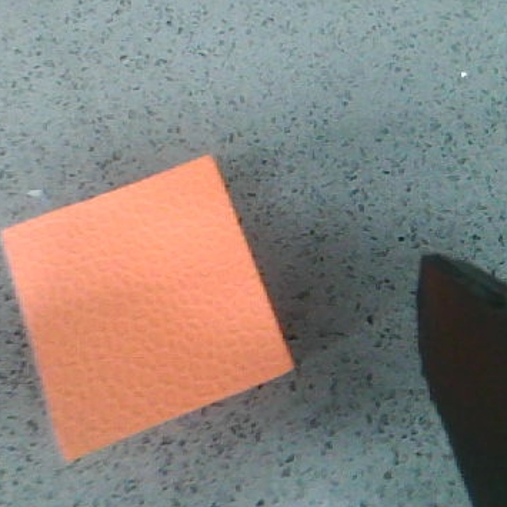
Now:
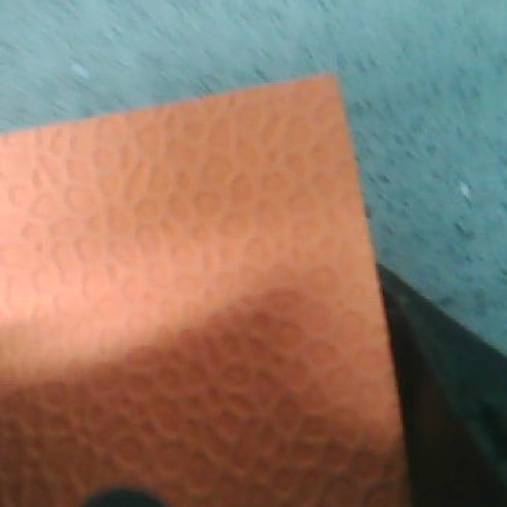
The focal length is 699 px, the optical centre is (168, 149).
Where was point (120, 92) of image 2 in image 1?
[30, 132]
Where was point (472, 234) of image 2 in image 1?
[330, 244]
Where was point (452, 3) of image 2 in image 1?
[309, 53]
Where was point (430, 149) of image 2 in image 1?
[294, 173]
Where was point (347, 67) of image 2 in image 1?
[225, 107]
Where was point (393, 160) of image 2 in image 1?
[264, 184]
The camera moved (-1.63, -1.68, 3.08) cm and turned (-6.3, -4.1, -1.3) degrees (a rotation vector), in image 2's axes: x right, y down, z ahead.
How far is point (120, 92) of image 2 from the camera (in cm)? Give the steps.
In image 1: (30, 132)
Lens distortion: small
With the camera's turn undone = (30, 132) rotated by (6.3, 4.1, 1.3) degrees = (82, 53)
Parallax in y = 53 − 92 = -39 px
Pixels from centre = 53 − 149 = -96 px
Depth = (focal length × move down − pixels from centre × move ahead) ÷ parallax = (699 × (-1.68) − (-96) × 3.08) ÷ (-39) = (-1174.32 − (-295.68)) ÷ (-39) = -878.64 ÷ (-39) = 22.5 cm
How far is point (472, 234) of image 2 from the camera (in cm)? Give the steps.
In image 1: (330, 244)
Lens distortion: small
With the camera's turn undone = (330, 244) rotated by (6.3, 4.1, 1.3) degrees = (381, 172)
Parallax in x = 381 − 472 = -91 px
Pixels from centre = 381 − 168 = 213 px
Depth = (focal length × move right − pixels from centre × move ahead) ÷ parallax = (699 × (-1.63) − 213 × 3.08) ÷ (-91) = (-1139.37 − 656.04) ÷ (-91) = -1795.41 ÷ (-91) = 19.7 cm
